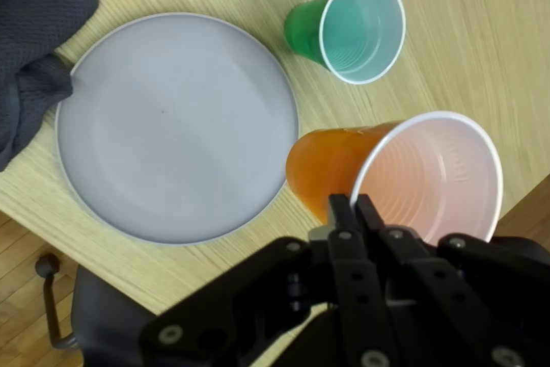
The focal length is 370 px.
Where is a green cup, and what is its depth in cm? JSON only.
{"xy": [346, 33], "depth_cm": 41.2}
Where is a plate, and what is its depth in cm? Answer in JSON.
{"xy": [175, 119], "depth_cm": 41.3}
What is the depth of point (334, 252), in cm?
11.8
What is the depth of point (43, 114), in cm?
34.8
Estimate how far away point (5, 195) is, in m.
0.382
